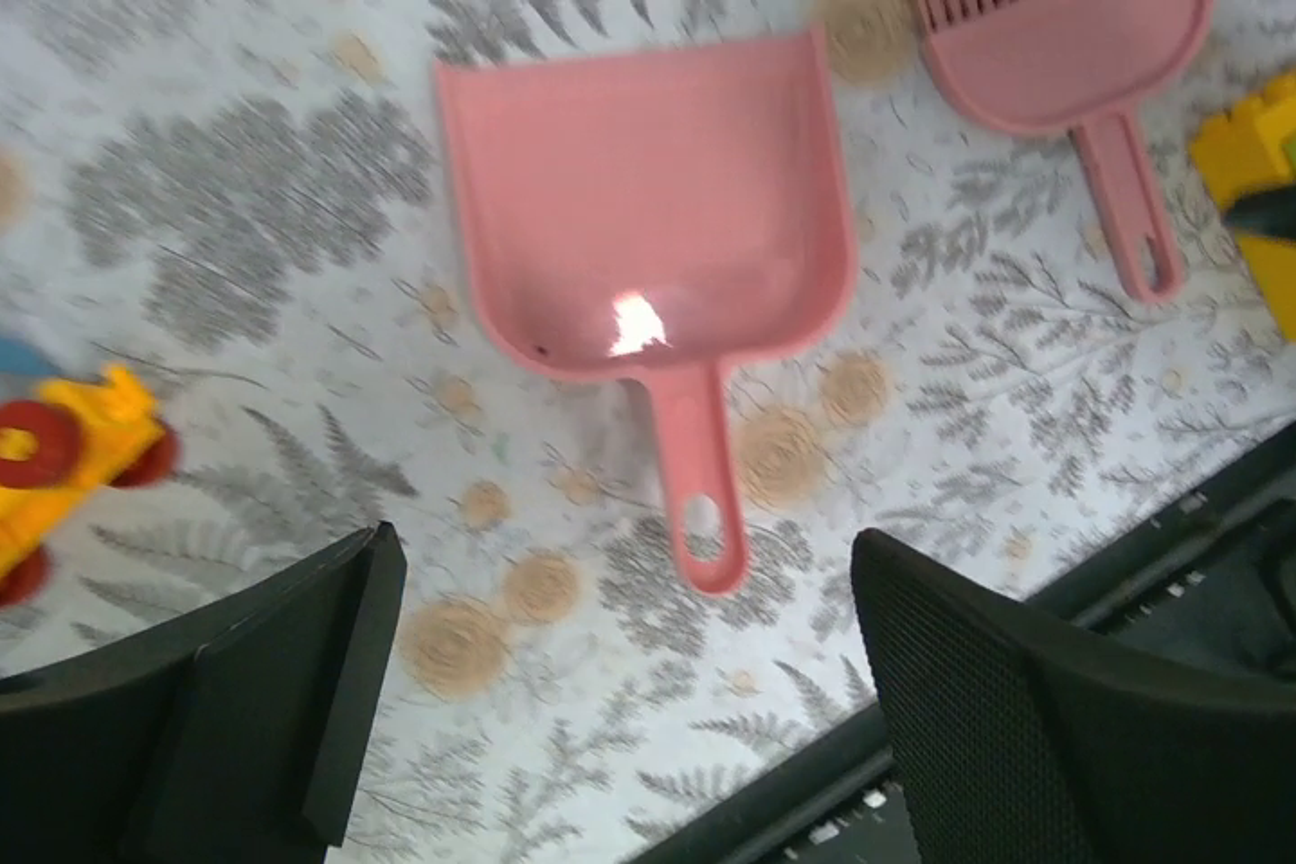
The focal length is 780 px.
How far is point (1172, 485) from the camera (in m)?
0.326
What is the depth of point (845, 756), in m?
0.325
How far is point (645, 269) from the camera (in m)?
0.299
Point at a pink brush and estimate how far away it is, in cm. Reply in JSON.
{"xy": [1046, 67], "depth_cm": 30.9}
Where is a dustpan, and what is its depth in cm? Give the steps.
Pixel: (654, 211)
Edges: (631, 56), (709, 592)
Apparent span = √((709 - 631)² + (592 - 56)²) = 542 px
Actual span ≈ 20.3 cm
Depth = focal length × actual span / apparent span = 780 × 20.3 / 542 = 29.2 cm
